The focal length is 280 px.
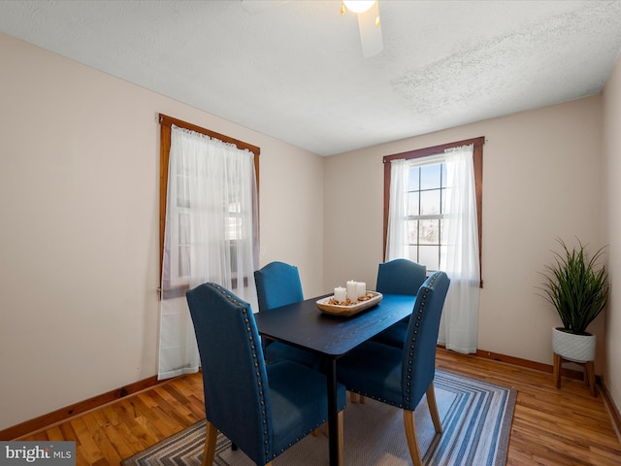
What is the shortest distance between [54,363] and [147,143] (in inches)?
69.3

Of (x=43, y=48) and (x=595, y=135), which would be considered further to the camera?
(x=595, y=135)

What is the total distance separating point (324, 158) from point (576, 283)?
10.7 ft

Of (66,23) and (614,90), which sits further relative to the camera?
(614,90)

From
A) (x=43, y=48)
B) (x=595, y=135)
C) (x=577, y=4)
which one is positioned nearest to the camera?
(x=577, y=4)

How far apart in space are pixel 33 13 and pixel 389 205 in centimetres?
340

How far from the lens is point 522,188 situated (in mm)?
2748

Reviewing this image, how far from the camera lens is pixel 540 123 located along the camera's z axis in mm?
2664

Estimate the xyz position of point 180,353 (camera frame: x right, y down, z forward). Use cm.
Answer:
(-118, 110, 255)

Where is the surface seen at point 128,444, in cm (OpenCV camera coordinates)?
(-112, 129, 171)

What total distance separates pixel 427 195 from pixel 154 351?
333cm

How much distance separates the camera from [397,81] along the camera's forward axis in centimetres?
223

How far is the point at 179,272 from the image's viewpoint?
8.32 ft

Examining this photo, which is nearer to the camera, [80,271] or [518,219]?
[80,271]

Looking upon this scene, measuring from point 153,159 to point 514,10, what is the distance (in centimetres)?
270

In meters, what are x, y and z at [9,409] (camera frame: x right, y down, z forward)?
(-1.87, 1.09, 1.73)

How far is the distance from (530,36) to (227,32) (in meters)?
1.86

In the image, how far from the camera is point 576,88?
2324 mm

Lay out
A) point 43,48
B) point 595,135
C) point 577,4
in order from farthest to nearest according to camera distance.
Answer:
point 595,135 > point 43,48 > point 577,4

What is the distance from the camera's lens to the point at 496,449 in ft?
5.43

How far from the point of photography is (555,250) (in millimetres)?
2592

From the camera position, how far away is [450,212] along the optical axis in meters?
3.12

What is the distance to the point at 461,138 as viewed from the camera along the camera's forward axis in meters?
3.12
